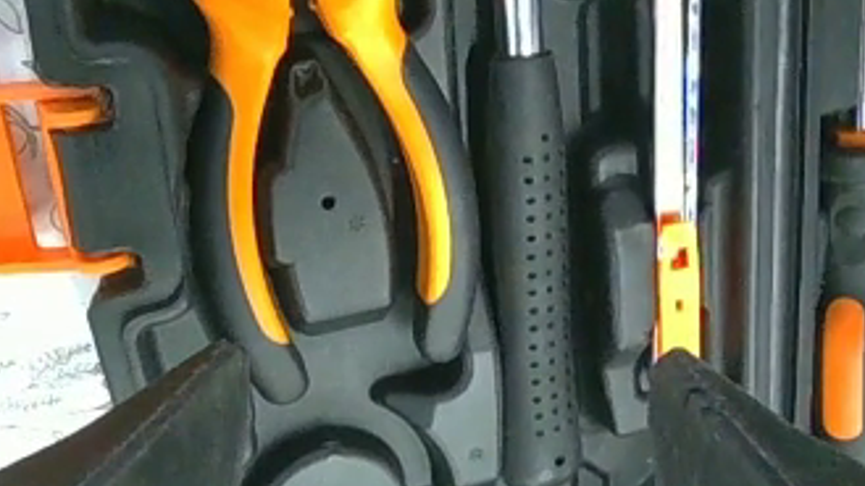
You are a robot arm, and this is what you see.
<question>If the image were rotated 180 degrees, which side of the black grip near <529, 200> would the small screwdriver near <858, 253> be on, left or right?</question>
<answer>left</answer>
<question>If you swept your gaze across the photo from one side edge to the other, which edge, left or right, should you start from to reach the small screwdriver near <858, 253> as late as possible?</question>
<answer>left</answer>
